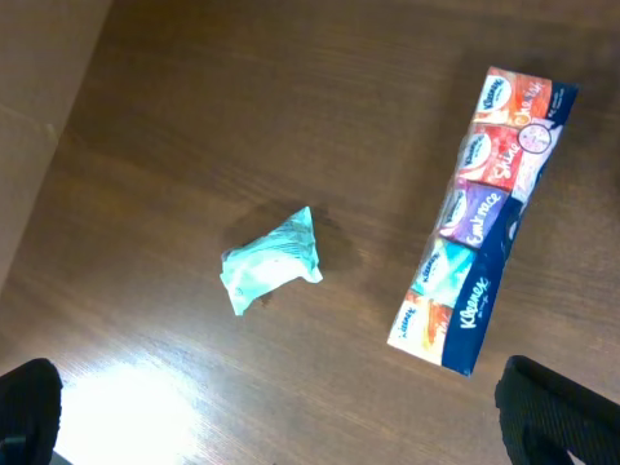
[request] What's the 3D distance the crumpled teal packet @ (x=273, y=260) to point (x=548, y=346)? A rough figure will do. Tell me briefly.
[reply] Approximately 0.27 m.
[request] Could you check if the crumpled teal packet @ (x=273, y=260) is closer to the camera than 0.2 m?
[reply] Nope
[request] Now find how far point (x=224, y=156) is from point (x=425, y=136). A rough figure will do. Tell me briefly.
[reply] Roughly 0.24 m in a straight line.
